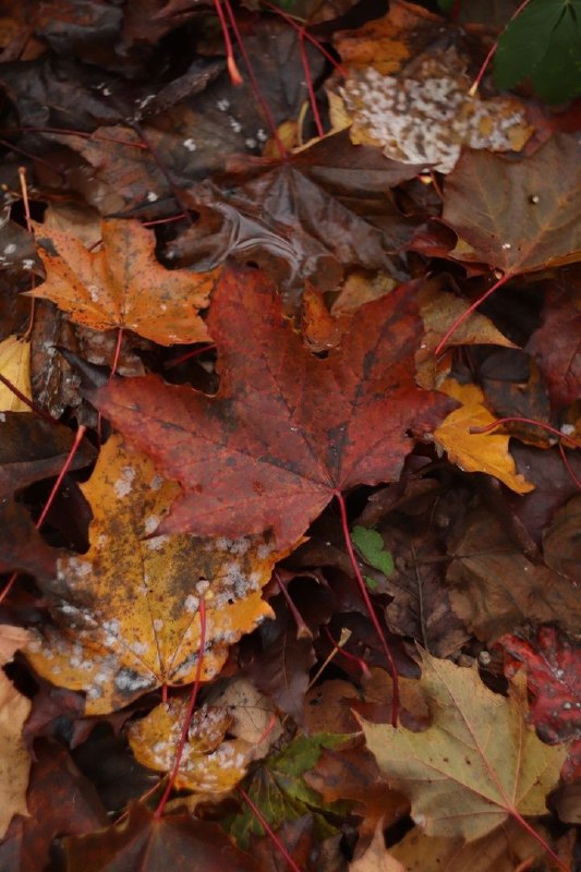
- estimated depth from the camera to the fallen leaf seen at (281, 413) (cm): 41.6
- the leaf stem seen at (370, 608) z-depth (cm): 43.9
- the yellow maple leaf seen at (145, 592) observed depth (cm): 43.8
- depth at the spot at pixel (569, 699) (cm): 47.4
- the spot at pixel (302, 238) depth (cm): 46.3
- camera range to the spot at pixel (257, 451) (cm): 41.5
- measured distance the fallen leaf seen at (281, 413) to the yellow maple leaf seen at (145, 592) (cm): 8.6
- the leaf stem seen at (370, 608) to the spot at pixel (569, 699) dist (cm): 9.9
